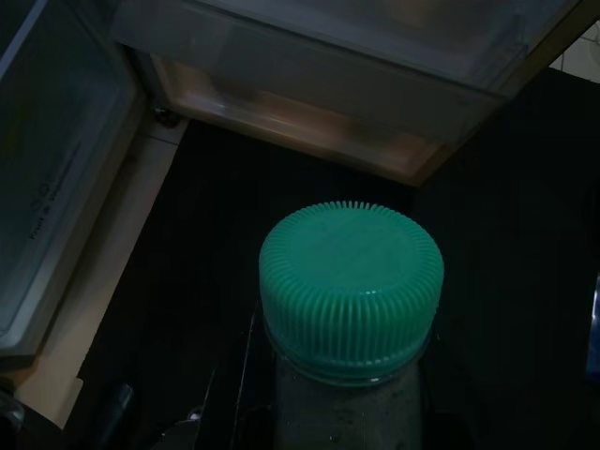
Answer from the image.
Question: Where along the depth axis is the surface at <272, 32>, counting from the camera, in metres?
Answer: Somewhere near 0.299 metres.

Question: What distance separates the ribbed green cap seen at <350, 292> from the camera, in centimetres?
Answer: The depth is 6.0 centimetres.

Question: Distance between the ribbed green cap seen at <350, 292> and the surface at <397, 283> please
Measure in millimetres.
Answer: Somewhere around 8 millimetres.

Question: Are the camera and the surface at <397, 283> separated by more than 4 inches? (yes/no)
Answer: No.

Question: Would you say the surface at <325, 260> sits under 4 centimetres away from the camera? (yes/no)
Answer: No.

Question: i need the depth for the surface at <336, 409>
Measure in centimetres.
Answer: It's 6.6 centimetres away.

